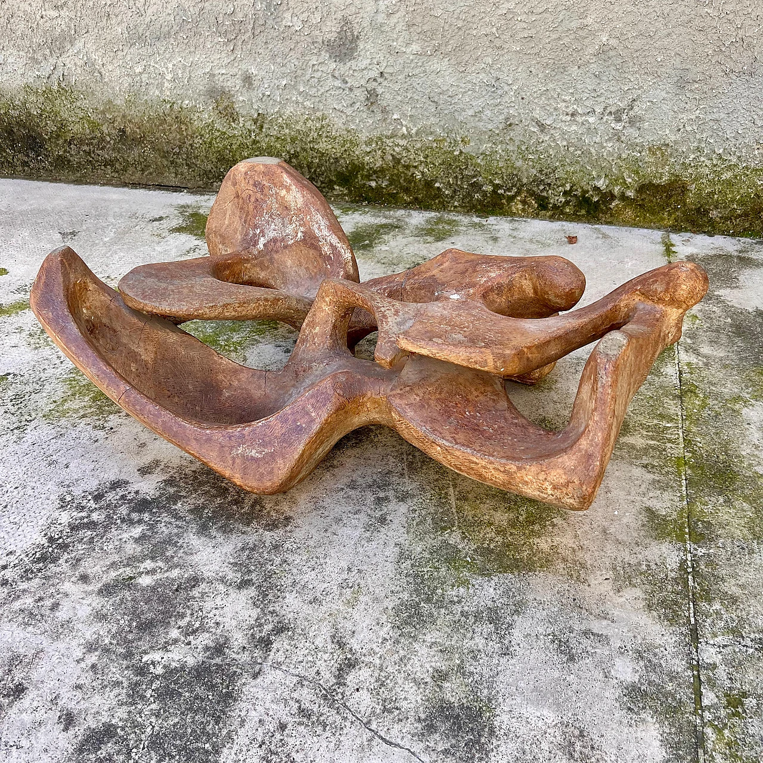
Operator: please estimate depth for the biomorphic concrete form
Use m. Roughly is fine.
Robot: 1.8m.
